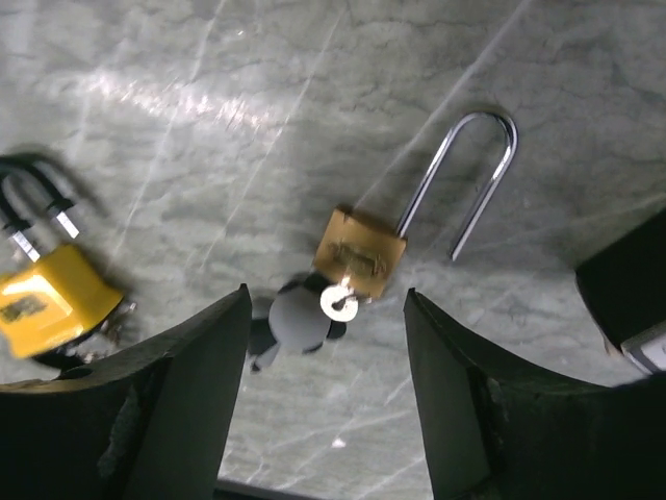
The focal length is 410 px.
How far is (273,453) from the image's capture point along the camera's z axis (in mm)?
263

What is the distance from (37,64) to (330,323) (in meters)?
0.143

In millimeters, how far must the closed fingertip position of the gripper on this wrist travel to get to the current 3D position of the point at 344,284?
12

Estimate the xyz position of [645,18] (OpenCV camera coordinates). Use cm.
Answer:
(8.7, -6.5, 11.6)

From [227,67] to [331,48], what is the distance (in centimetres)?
3.5

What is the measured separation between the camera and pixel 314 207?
6.32 inches

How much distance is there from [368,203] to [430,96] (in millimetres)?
44

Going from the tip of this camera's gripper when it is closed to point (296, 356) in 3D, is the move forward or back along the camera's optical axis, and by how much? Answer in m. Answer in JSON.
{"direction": "forward", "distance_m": 0.060}

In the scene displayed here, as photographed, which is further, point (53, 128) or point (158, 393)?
point (53, 128)

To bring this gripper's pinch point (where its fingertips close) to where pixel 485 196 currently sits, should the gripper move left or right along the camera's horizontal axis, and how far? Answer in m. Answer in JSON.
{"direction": "right", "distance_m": 0.059}

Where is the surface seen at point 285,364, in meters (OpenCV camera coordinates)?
(-0.029, 0.061, 0.214)

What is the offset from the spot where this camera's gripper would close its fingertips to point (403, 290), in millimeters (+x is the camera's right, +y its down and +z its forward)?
(33, 0, 29)

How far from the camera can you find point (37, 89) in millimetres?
145

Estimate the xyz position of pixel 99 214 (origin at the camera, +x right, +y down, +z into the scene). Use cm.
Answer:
(-10.3, -1.4, 17.3)

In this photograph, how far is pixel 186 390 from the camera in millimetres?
91

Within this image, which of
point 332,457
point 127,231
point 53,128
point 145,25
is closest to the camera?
point 145,25

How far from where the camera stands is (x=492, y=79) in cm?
12.8

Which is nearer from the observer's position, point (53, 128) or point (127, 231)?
point (53, 128)

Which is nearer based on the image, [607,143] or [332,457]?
[607,143]

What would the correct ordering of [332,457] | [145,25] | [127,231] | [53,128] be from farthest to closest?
[332,457] → [127,231] → [53,128] → [145,25]

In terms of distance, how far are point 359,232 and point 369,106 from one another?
4.4 centimetres

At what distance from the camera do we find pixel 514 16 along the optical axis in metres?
0.118

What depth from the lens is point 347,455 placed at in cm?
25.6

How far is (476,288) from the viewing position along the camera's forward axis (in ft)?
0.570

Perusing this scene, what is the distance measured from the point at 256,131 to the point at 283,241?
4.6 cm

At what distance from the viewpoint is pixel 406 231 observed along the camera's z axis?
162 millimetres

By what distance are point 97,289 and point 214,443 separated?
11.2 cm
